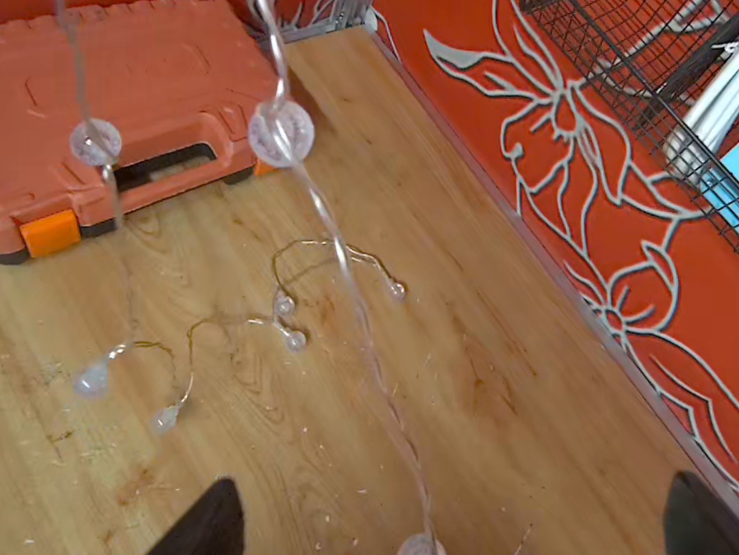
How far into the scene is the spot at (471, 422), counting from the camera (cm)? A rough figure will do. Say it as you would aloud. fifty-three centimetres
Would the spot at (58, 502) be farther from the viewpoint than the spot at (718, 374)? no
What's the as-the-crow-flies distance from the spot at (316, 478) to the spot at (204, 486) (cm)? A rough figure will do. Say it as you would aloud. eight centimetres
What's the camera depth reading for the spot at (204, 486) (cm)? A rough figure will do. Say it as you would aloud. forty-six centimetres
